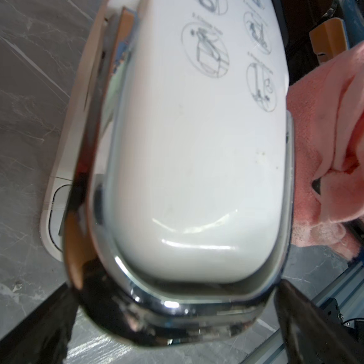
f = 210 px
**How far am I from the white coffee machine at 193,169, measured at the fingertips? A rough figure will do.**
6 centimetres

